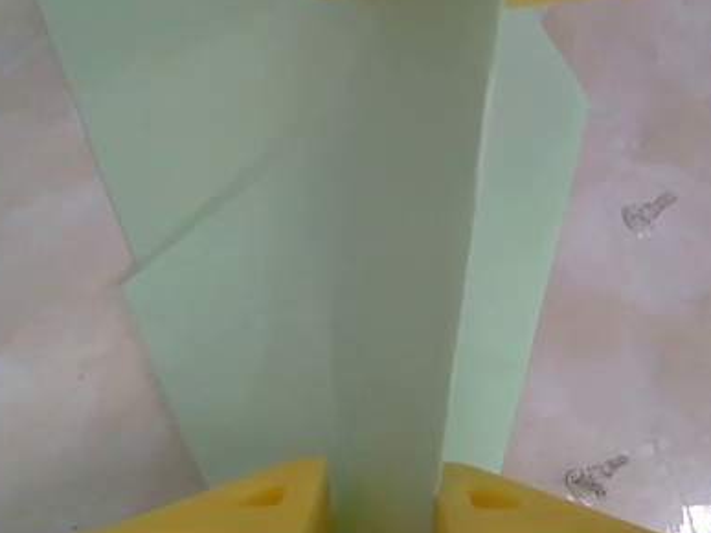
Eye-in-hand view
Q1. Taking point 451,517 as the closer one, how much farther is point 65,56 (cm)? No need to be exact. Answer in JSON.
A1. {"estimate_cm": 6}

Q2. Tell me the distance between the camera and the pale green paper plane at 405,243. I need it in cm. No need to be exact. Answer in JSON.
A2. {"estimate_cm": 9}

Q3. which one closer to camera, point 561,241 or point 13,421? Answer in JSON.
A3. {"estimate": "point 13,421"}

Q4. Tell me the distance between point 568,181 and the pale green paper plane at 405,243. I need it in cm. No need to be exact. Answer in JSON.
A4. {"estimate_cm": 6}

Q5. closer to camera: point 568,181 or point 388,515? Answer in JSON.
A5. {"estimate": "point 388,515"}

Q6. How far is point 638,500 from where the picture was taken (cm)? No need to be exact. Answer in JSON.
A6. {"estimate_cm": 12}

